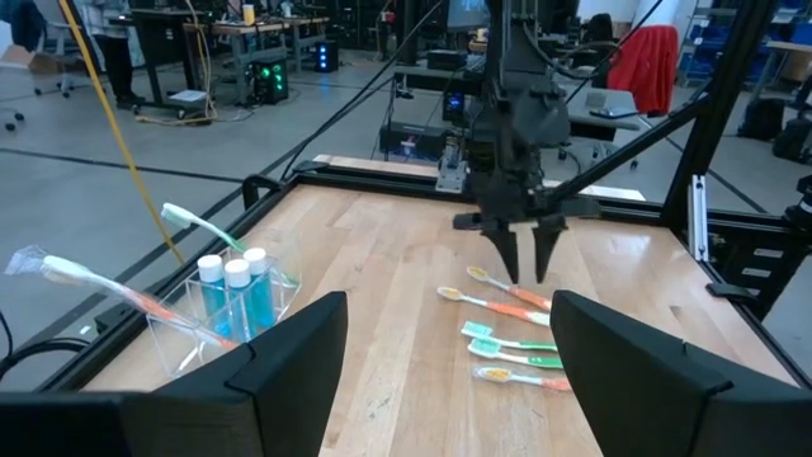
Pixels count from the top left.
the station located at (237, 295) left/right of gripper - Left
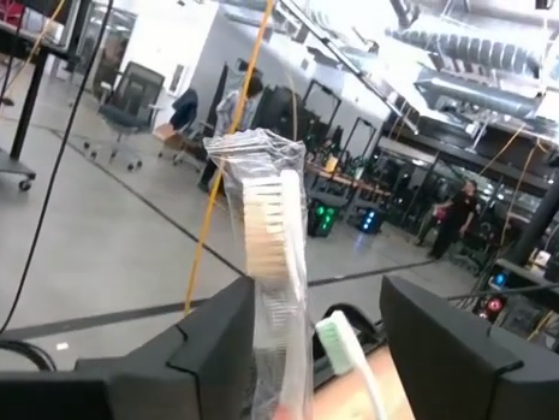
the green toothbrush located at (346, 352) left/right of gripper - Right
